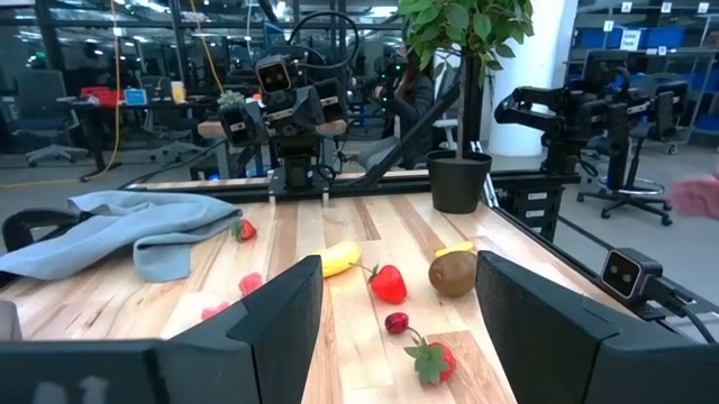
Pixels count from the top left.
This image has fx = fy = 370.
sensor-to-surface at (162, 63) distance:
4.20 metres.
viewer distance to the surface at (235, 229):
0.58 metres.
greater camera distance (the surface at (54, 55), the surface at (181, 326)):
The surface at (54, 55).
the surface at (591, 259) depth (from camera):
2.35 metres.
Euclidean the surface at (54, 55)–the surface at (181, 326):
5.31 metres.
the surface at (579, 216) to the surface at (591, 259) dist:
0.85 metres.
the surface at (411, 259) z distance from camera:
0.51 metres.
